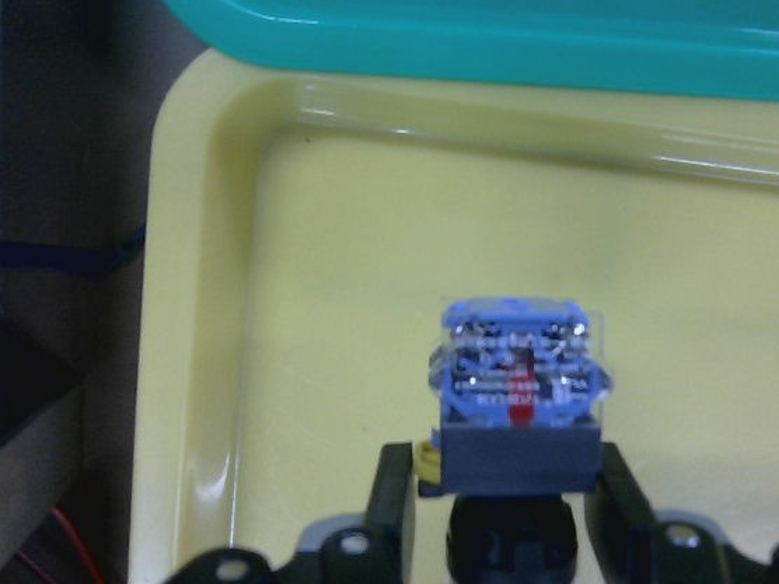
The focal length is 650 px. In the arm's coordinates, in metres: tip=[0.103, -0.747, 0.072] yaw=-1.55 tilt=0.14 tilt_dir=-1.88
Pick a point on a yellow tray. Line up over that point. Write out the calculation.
Yellow tray: pixel (325, 205)
Where the gripper would land: (500, 486)
Error right in the picture: about -0.044 m
Error up in the picture: about 0.067 m
Picture right, in the arm's axes = (cos(yaw), sin(yaw)) = (cos(-1.55), sin(-1.55)) = (0.021, -1.000)
Picture up, in the arm's axes = (-sin(yaw), cos(yaw)) = (1.000, 0.021)
Move = error right * picture right + error up * picture up = -0.044 * (0.021, -1.000) + 0.067 * (1.000, 0.021) = (0.066, 0.045) m
Target = tip + move = (0.103, -0.747) + (0.066, 0.045) = (0.169, -0.702) m
Distance to move = sqrt(0.066^2 + 0.045^2) = 0.080 m
Already lined up (within 0.02 m)? 0.080 >= 0.02, so no
